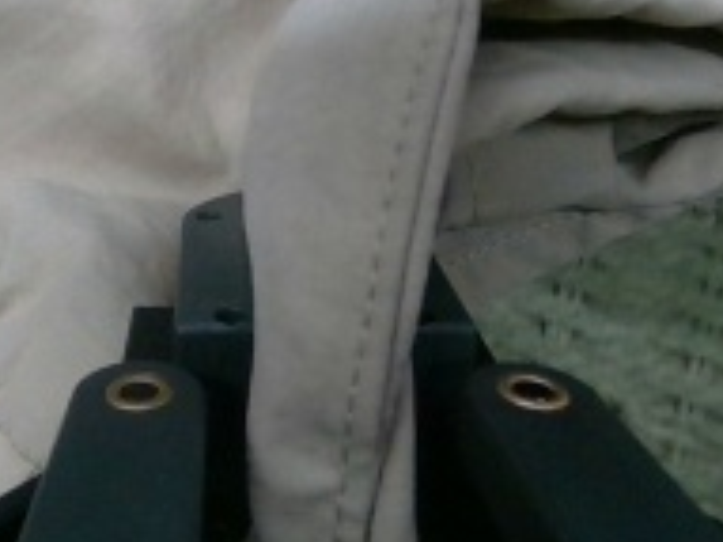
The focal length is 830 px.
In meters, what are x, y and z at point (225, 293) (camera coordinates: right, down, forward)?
(-0.014, 0.002, 0.085)

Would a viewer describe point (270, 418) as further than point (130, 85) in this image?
No

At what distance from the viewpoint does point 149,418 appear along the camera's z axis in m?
0.068

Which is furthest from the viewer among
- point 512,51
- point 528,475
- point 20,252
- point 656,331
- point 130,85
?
point 656,331

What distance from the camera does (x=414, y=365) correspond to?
0.081 m

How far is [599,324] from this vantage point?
19.4 centimetres

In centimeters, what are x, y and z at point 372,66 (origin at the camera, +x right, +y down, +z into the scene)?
(0.1, -1.7, 7.0)

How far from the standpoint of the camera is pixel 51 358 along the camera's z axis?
0.336 ft

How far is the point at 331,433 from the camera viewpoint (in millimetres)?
76

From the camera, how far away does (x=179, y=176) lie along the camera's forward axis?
0.156 meters

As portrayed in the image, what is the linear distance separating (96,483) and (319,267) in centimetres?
2.7

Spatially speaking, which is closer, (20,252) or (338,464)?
(338,464)

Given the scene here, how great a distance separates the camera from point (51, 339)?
0.343 ft

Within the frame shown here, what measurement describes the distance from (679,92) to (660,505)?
59mm

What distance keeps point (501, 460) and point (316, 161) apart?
29mm

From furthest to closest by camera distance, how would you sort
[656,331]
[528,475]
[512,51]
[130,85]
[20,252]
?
[656,331]
[130,85]
[20,252]
[512,51]
[528,475]

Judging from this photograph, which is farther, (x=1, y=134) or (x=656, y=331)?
(x=656, y=331)

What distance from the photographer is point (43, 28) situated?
13.8 cm

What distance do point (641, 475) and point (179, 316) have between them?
4.2 centimetres

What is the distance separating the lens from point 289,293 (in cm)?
7.6

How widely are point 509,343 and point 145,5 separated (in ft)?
0.347

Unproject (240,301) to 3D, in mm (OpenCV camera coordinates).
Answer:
(-12, 3, 83)

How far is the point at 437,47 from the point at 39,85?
0.331 feet
